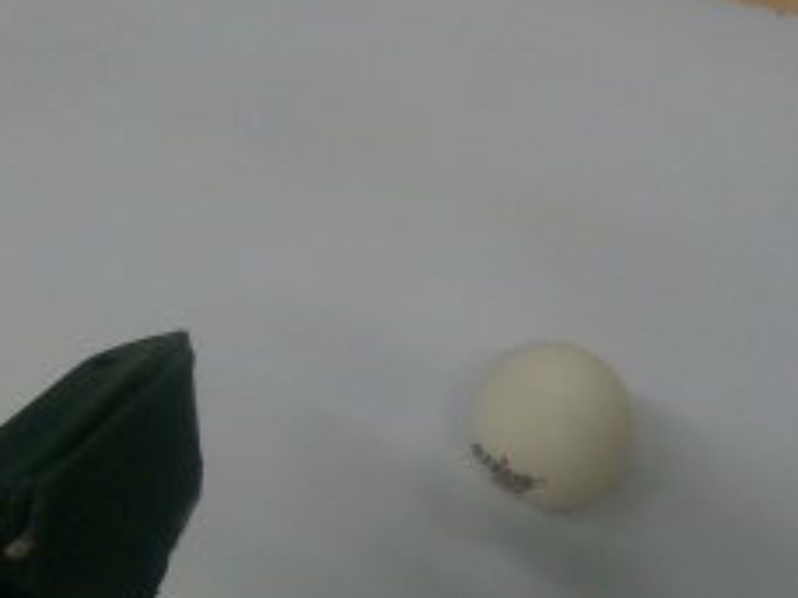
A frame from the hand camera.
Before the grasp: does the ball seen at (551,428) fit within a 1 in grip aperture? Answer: No
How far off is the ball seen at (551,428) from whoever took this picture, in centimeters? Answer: 16.9
